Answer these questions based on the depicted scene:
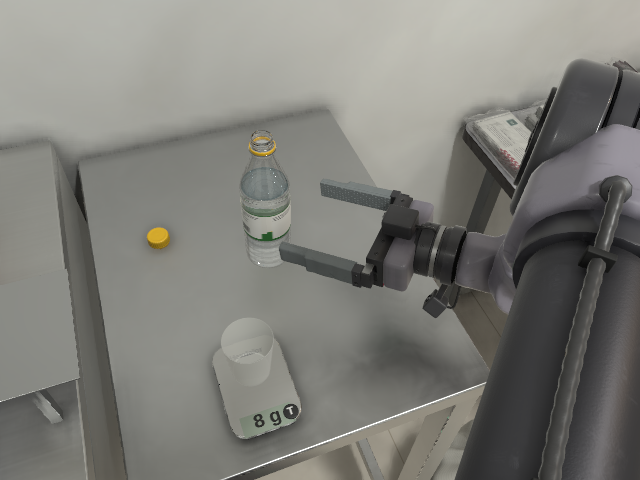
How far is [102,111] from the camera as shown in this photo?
87.6 centimetres

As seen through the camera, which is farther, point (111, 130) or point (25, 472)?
point (111, 130)

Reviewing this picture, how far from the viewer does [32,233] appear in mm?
754

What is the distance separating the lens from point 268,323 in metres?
0.734

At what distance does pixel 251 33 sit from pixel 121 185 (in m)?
0.313

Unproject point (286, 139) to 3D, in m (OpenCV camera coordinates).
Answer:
(-0.058, -0.174, 0.971)

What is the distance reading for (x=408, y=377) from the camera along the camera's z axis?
2.268 ft

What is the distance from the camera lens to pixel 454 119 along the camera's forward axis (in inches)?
46.63

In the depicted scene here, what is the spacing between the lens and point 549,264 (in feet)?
0.799

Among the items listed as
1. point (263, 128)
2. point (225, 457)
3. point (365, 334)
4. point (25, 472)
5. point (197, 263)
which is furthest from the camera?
point (263, 128)

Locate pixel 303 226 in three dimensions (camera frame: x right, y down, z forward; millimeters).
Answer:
(-25, -20, 844)

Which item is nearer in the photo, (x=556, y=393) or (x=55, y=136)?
(x=556, y=393)

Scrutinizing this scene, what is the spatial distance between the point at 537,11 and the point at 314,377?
2.651 feet

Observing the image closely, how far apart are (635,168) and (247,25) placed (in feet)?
2.358

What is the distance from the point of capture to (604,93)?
0.928 ft

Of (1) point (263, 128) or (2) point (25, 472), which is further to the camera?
(1) point (263, 128)

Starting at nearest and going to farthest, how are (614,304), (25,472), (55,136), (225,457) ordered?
1. (614,304)
2. (25,472)
3. (225,457)
4. (55,136)

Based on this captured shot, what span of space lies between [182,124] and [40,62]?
233mm

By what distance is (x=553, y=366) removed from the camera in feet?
0.667

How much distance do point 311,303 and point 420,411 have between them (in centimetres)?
19.7

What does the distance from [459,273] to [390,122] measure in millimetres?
571

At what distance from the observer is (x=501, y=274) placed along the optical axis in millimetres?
581

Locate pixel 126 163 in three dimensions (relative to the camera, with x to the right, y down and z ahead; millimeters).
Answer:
(-317, -125, 919)
